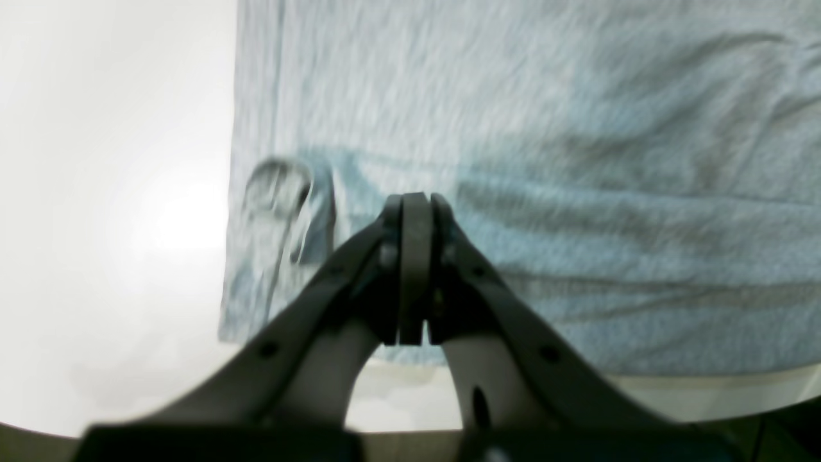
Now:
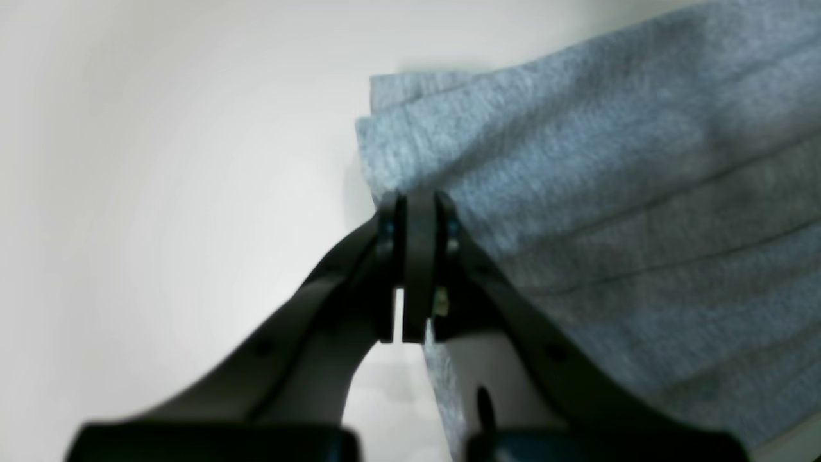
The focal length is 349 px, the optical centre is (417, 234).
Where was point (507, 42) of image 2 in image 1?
out of view
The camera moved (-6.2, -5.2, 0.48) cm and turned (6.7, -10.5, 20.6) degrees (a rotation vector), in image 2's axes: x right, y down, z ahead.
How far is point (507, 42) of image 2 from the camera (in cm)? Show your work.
Match in image 1: out of view, so can't triangulate
Estimated depth ≈ 17.7 cm
